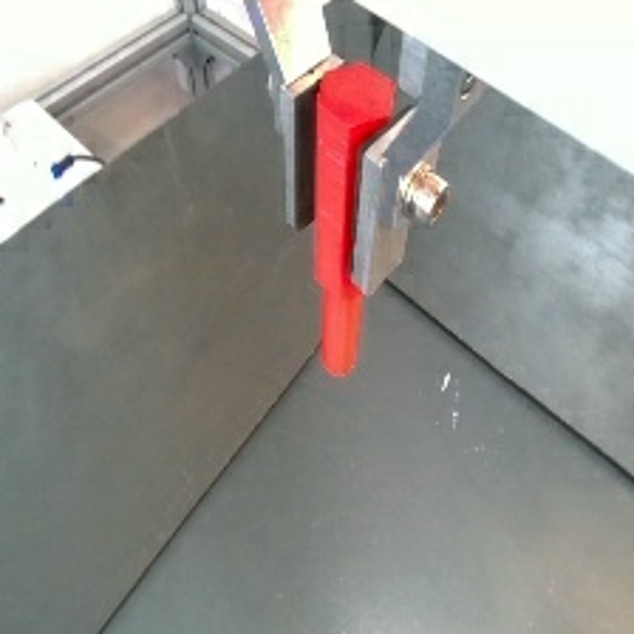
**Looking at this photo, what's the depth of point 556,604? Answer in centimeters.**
Depth: 35.0 cm.

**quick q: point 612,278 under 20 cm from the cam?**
No

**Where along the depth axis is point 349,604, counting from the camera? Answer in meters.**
The depth is 0.346 m.

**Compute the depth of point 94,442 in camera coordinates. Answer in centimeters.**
I'd estimate 32.3 cm.

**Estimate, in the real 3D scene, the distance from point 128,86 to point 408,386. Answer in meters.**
Somewhere around 0.675 m.

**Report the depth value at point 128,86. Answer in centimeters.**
Maybe 80.3 cm.

